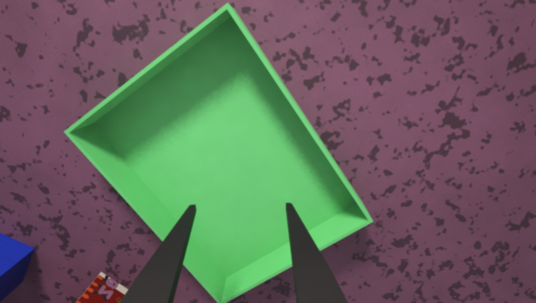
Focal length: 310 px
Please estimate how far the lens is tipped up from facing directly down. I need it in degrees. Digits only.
18
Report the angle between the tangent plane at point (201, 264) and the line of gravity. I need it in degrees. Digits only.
0
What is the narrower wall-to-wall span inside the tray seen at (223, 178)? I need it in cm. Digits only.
10.8
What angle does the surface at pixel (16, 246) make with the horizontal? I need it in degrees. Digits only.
90
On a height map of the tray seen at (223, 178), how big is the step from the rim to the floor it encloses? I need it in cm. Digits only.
2.3
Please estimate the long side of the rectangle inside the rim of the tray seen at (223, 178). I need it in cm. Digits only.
13.7
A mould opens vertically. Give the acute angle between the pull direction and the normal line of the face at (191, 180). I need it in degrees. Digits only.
0
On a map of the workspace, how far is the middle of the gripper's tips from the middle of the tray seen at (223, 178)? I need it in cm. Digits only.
1.3
